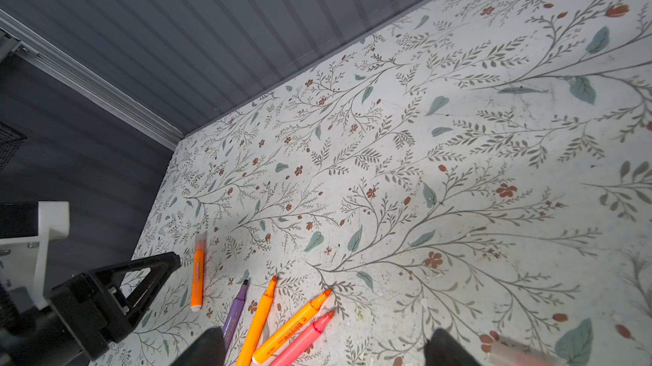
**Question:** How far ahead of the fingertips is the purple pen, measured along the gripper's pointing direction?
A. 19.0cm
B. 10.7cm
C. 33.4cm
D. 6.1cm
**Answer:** A

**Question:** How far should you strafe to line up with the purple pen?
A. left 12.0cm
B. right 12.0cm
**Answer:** A

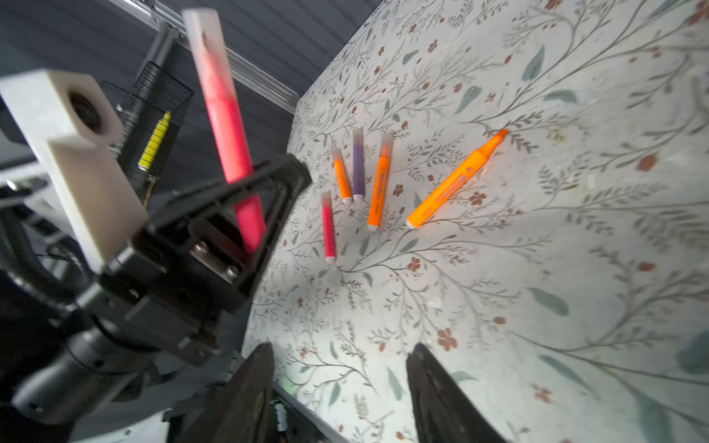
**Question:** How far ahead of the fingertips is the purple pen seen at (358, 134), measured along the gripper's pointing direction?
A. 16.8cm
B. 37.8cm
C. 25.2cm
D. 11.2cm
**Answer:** B

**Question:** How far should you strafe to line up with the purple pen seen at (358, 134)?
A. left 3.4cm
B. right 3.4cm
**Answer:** B

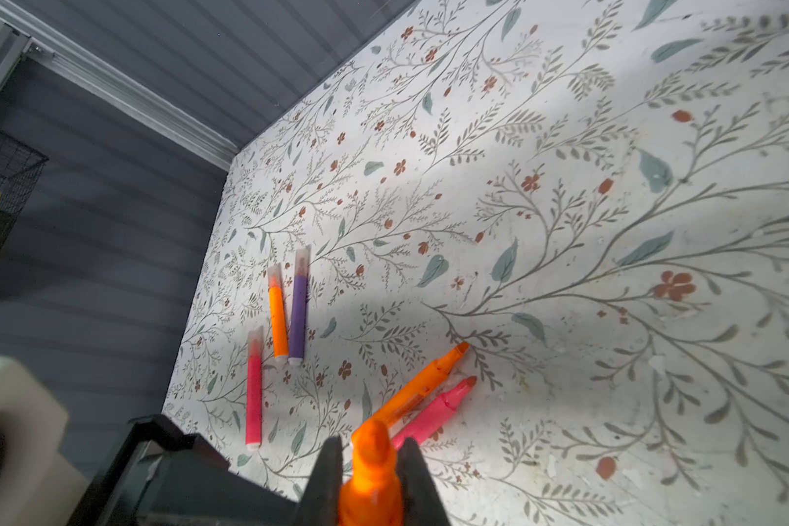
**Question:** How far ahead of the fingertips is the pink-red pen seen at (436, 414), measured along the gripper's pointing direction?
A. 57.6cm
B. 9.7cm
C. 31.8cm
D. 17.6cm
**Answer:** B

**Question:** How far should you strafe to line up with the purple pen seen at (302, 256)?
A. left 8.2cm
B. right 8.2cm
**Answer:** A

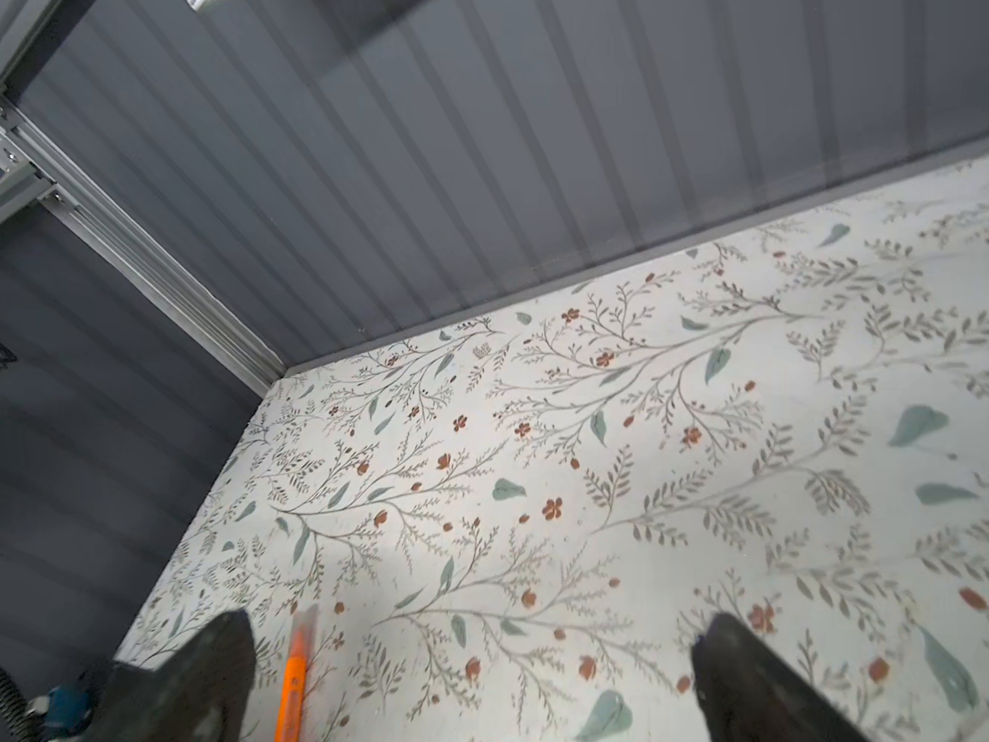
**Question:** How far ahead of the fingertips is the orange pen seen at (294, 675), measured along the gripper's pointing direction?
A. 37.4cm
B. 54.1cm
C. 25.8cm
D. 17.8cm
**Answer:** D

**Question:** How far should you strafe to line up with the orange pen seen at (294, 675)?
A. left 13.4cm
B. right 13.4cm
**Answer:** A

